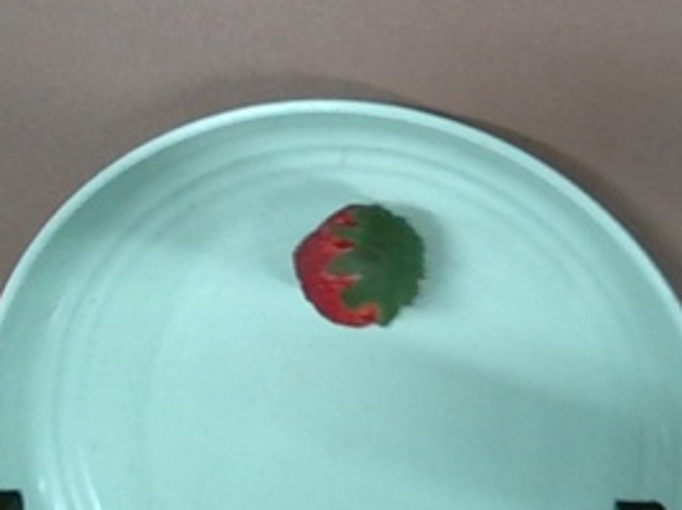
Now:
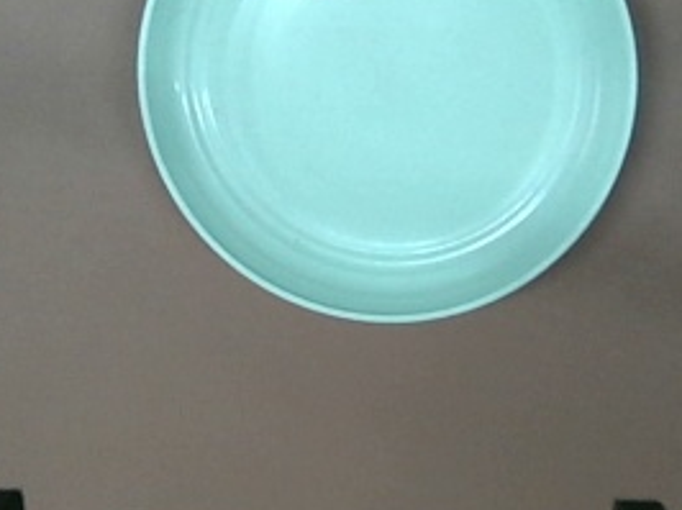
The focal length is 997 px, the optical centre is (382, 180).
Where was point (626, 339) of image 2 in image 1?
out of view
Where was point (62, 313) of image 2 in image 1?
out of view
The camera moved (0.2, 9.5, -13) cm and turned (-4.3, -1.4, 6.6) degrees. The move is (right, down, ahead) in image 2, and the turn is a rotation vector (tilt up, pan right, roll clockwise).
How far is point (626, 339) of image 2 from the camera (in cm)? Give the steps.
In image 1: out of view, so can't triangulate
Depth ≈ 43.6 cm
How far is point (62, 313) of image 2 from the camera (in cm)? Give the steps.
In image 1: out of view, so can't triangulate
Depth ≈ 46.5 cm
